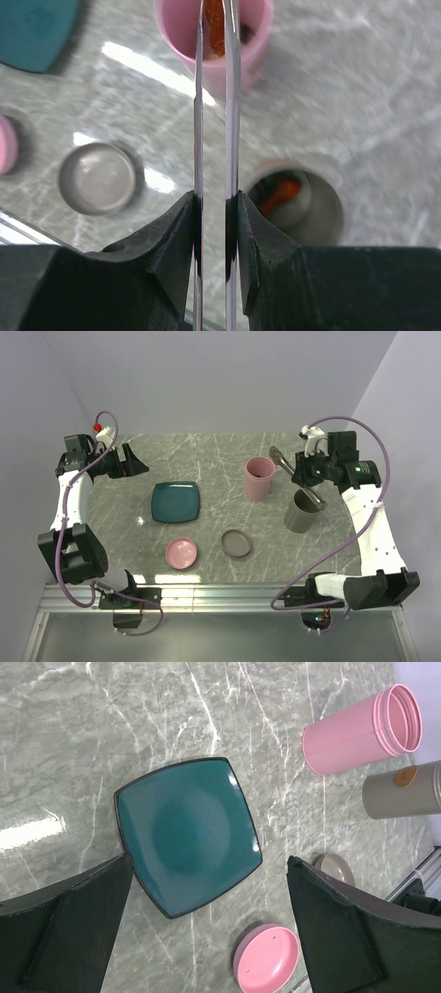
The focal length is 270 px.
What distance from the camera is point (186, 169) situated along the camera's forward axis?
0.419 m

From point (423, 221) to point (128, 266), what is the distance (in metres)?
0.464

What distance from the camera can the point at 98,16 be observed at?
41.7cm

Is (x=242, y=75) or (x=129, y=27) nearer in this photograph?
(x=242, y=75)

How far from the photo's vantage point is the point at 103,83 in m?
0.423

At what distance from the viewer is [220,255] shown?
1.390ft

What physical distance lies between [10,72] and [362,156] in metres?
0.570

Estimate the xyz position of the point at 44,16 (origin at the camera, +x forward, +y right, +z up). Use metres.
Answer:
(0.409, -0.277, 0.226)

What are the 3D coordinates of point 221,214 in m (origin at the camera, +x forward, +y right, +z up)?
(0.419, -0.006, -0.077)

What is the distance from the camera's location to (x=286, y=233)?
1.287 ft

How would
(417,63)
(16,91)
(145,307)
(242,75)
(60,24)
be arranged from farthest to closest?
1. (16,91)
2. (60,24)
3. (417,63)
4. (242,75)
5. (145,307)

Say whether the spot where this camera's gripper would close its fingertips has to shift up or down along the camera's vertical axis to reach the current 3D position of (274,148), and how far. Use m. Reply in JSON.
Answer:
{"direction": "up", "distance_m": 0.043}

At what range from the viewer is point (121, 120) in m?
0.424

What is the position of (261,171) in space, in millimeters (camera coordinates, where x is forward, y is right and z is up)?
(408, 54, -11)

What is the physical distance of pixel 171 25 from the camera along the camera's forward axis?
0.927 feet

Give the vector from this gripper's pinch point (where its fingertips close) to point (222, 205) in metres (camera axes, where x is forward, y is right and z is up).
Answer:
(0.269, 0.001, -0.045)

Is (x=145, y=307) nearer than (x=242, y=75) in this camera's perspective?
Yes

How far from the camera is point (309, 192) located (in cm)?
40.1

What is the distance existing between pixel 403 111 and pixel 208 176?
0.298m

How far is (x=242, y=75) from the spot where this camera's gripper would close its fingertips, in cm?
20.3

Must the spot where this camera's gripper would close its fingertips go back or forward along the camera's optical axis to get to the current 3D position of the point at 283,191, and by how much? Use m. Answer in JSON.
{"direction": "forward", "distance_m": 0.229}

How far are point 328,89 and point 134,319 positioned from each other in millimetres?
400

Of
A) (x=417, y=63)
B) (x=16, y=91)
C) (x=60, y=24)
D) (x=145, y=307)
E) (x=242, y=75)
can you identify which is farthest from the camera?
(x=16, y=91)

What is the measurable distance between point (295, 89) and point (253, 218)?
0.335 m

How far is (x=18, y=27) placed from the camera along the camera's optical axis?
41.5cm

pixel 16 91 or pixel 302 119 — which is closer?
pixel 302 119
